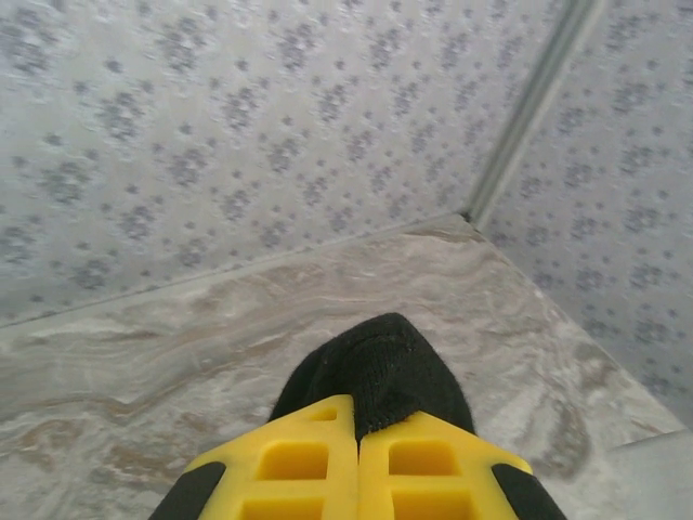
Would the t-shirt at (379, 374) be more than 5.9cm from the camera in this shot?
Yep.

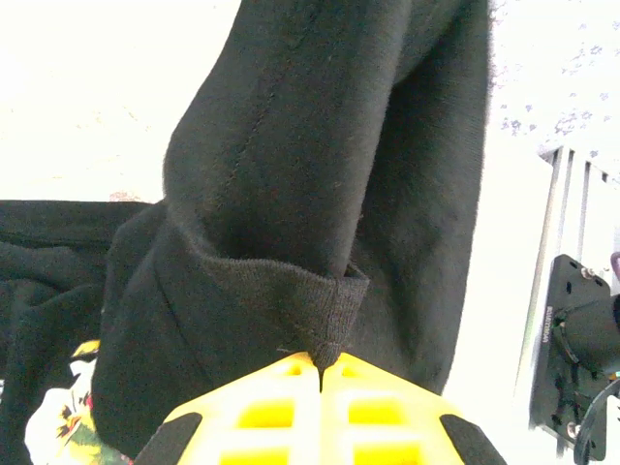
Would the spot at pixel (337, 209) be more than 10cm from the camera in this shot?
Nope.

